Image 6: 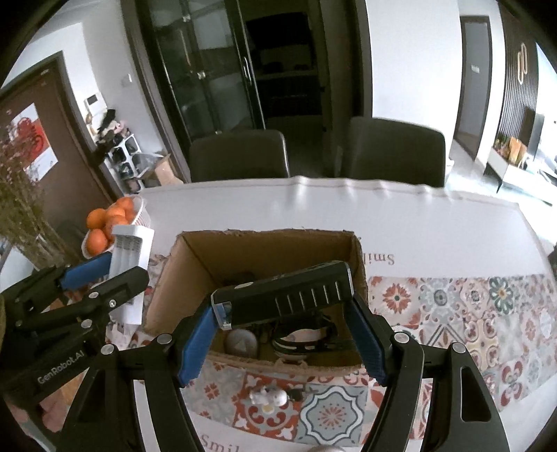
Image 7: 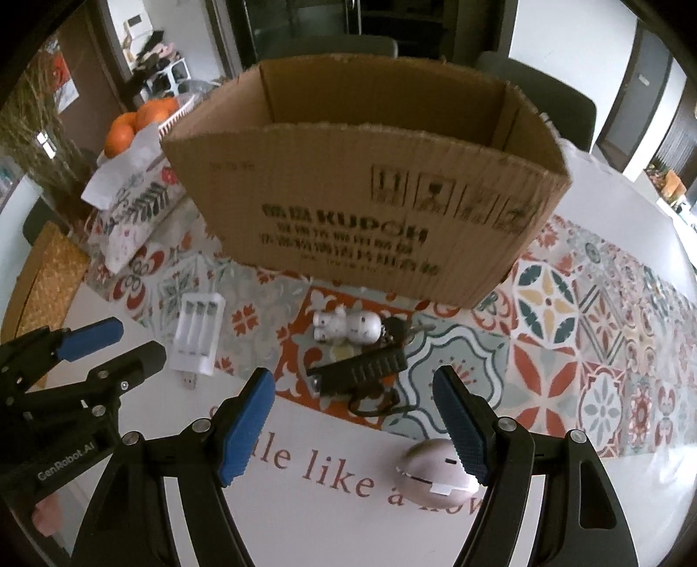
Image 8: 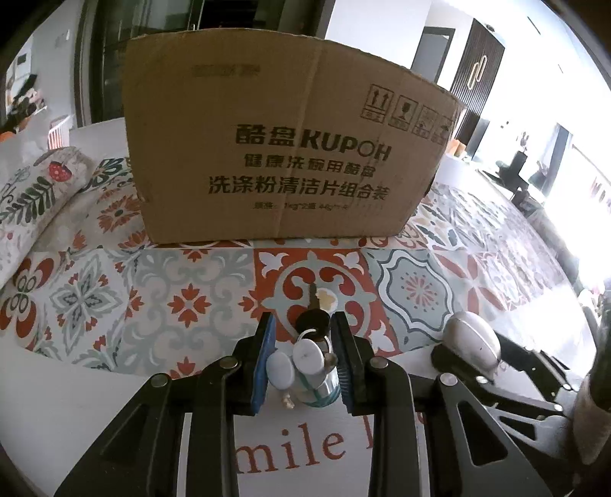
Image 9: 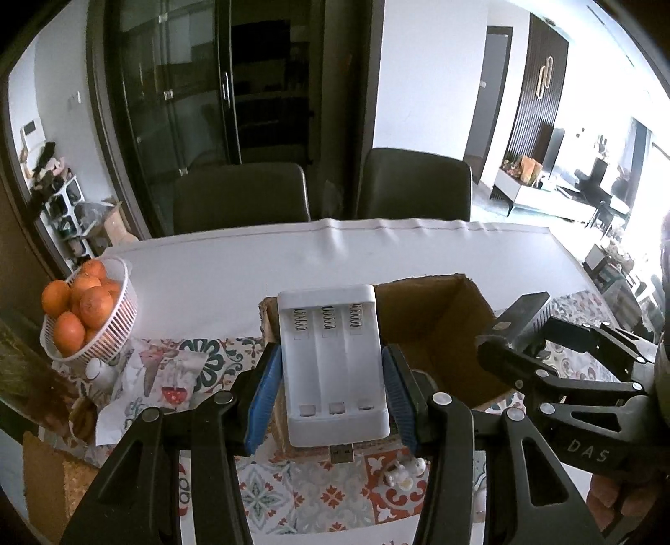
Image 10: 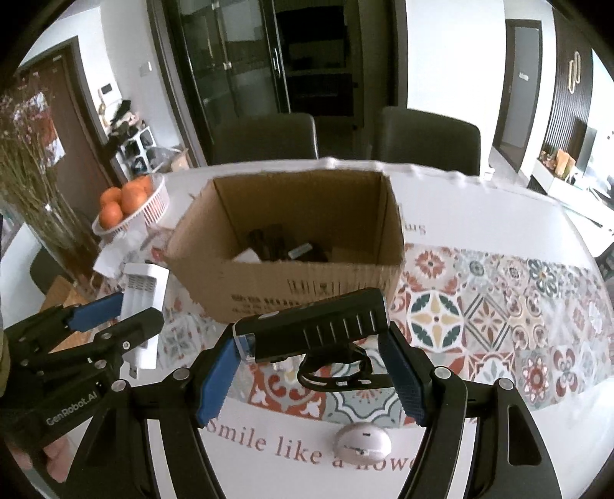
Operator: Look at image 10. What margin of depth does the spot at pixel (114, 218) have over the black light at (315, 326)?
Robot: roughly 312 mm
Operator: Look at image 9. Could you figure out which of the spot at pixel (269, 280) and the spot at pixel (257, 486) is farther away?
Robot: the spot at pixel (269, 280)
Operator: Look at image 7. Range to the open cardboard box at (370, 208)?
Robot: roughly 137 mm
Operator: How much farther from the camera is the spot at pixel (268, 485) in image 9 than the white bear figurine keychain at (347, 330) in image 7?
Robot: 42 mm
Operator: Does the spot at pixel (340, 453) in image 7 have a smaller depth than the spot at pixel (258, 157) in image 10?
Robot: yes
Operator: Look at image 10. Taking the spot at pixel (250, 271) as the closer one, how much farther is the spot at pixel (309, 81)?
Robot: roughly 2024 mm
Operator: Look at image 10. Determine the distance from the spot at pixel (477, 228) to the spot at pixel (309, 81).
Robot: roughly 2830 mm
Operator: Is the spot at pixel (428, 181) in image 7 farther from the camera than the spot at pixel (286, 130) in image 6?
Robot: no
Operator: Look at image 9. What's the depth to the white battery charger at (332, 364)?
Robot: roughly 107 mm
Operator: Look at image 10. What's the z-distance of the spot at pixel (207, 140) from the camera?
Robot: roughly 1537 mm
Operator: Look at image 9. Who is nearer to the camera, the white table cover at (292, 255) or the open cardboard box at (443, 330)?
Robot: the open cardboard box
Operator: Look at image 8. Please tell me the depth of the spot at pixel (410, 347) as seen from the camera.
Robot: roughly 149 mm
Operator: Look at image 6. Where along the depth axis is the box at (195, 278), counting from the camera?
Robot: roughly 306 mm
